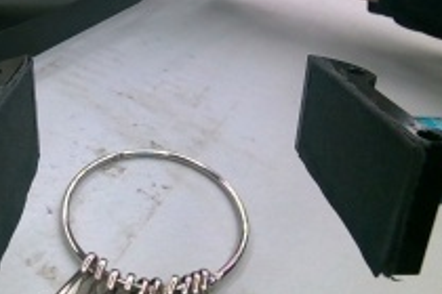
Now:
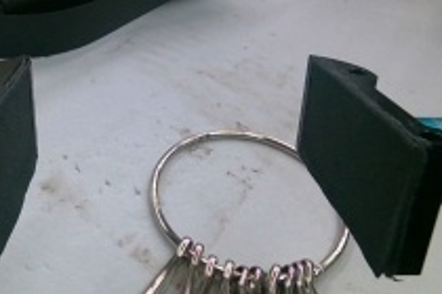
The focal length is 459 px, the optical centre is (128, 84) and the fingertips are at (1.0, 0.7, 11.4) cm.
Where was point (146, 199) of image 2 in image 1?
[57, 217]
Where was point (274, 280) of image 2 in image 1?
[171, 290]
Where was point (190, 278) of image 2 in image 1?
[92, 292]
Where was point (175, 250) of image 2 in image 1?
[80, 266]
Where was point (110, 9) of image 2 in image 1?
[38, 32]
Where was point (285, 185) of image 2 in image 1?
[192, 200]
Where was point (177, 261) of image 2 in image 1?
[81, 276]
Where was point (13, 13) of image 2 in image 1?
out of view
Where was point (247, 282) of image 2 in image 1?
[146, 293]
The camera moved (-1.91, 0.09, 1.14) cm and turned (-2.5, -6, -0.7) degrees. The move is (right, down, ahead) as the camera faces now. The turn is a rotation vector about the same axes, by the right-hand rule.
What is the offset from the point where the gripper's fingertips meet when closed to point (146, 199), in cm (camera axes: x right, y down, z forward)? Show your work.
Same point in image 1: (57, 217)
Lens distortion: small
With the camera's turn undone = (57, 217) rotated by (2.5, 6, 0.7) degrees = (105, 194)
Shift in x = 105 − 146 = -41 px
Pixels from centre = 105 − 128 = -23 px
Depth = (focal length × move right − pixels from centre × move ahead) / shift = (459 × (-1.91) − (-23) × 1.14) / (-41) = (-876.69 − (-26.22)) / (-41) = -850.47 / (-41) = 20.7 cm
Right of the camera = (x − centre x) × depth / focal length = (146 − 128) × 20.7 / 459 = 0.8 cm
Down from the camera = (y − centre y) × depth / focal length = (199 − 84) × 20.7 / 459 = 5.2 cm
From the fingertips = (right, down, depth) − fingertips = (0.8, 5.2, 20.7) − (1.0, 0.7, 11.4) = (-0.2, 4.5, 9.3) cm
Would closing now pinch that exact spot? no
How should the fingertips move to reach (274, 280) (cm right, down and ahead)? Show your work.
Same point in image 1: (171, 290)
Lens distortion: small
With the camera's turn undone = (171, 290) rotated by (2.5, 6, 0.7) degrees = (216, 270)
Shift in x = 216 − 274 = -58 px
Pixels from centre = 216 − 128 = 88 px
Depth = (focal length × move right − pixels from centre × move ahead) / shift = (459 × (-1.91) − 88 × 1.14) / (-58) = (-876.69 − 100.32) / (-58) = -977.01 / (-58) = 16.8 cm
Right of the camera = (x − centre x) × depth / focal length = (274 − 128) × 16.8 / 459 = 5.3 cm
Down from the camera = (y − centre y) × depth / focal length = (280 − 84) × 16.8 / 459 = 7.2 cm
From the fingertips = (right, down, depth) − fingertips = (5.3, 7.2, 16.8) − (1.0, 0.7, 11.4) = (4.3, 6.5, 5.4) cm
Would closing now pinch that exact spot? no
